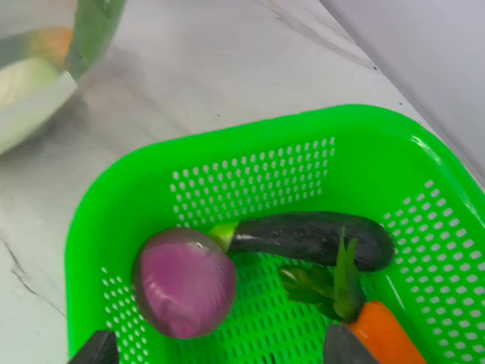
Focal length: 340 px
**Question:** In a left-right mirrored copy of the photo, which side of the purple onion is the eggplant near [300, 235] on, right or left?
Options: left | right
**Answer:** left

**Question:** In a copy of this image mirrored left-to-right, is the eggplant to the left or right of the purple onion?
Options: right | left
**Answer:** left

